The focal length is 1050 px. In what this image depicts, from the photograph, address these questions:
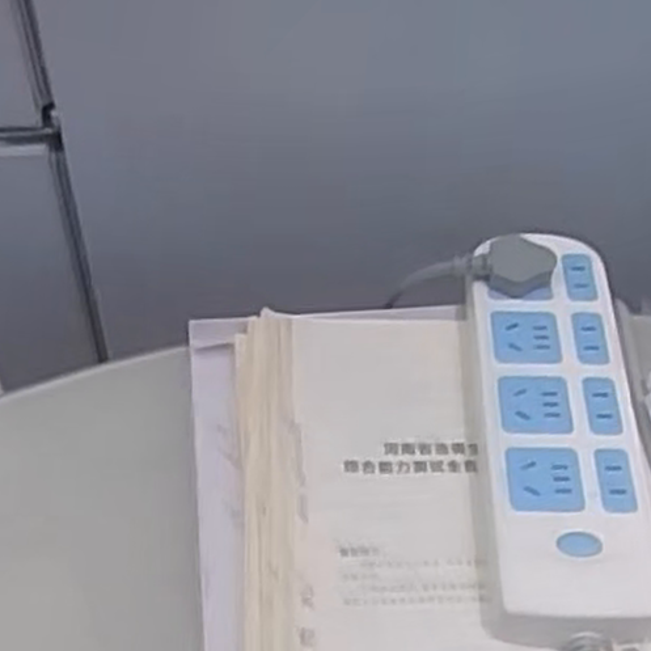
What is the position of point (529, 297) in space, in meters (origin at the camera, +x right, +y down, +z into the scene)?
(0.107, -0.014, 0.542)

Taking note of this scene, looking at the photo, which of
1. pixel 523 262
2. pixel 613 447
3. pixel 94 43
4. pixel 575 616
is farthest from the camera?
pixel 94 43

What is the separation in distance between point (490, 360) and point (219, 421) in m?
0.140

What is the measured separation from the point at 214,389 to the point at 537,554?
0.617 ft

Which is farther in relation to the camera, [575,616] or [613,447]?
[613,447]

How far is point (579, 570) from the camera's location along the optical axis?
44.4cm

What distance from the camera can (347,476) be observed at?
19.84 inches

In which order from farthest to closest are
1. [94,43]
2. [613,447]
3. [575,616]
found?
[94,43] > [613,447] > [575,616]

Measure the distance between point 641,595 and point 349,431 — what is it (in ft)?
0.520

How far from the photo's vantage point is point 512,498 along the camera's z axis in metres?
0.470

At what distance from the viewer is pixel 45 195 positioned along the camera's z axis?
59.6 centimetres

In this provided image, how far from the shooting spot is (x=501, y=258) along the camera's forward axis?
0.548m

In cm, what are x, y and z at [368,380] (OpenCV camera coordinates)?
(2.2, 2.9, 54.1)

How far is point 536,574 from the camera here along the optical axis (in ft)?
1.450

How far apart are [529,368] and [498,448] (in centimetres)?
4.9

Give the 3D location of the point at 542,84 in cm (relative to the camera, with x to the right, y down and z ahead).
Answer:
(15.6, -17.3, 74.7)

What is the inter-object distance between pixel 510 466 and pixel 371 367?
0.328ft

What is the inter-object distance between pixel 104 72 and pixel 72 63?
30 millimetres

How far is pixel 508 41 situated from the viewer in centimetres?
71.0

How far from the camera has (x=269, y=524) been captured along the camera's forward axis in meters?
0.490

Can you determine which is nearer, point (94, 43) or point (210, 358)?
point (210, 358)

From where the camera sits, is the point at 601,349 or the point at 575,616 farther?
the point at 601,349

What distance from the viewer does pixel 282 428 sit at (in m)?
0.521
